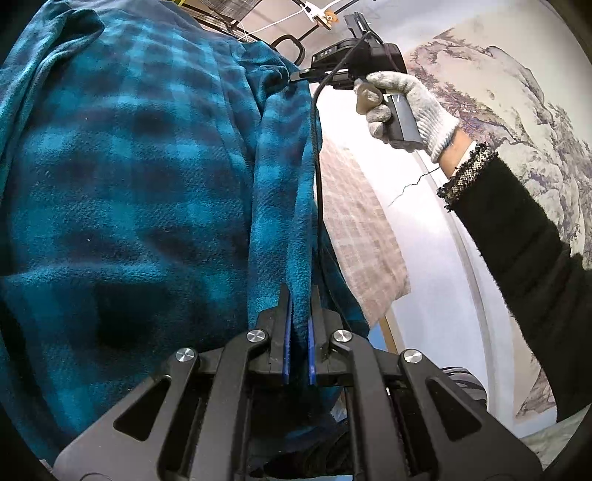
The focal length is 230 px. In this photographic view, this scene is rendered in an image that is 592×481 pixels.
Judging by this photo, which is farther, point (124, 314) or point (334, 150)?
point (334, 150)

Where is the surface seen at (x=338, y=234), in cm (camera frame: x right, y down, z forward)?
(6.4, 0.0, 34.7)

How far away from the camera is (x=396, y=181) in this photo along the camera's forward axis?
102.2 cm

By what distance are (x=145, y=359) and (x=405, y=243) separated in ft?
3.655

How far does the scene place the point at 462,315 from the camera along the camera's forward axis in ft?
2.699

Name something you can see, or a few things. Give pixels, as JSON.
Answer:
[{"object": "landscape mural", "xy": [518, 111]}]

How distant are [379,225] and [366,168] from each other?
0.693m

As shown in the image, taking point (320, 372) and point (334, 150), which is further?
point (334, 150)

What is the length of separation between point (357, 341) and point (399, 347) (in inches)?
48.72

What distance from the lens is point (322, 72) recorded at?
28.1 centimetres

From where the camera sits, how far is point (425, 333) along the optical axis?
94.9cm

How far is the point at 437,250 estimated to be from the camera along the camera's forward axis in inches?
35.98

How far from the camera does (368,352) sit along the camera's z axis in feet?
0.221

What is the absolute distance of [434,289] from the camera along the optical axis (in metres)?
0.930

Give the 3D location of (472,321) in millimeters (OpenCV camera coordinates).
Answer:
(833, 412, 784)

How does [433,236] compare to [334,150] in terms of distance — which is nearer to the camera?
[334,150]

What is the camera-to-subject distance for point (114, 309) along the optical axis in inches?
3.31

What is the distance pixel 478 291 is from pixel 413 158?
2.313 feet
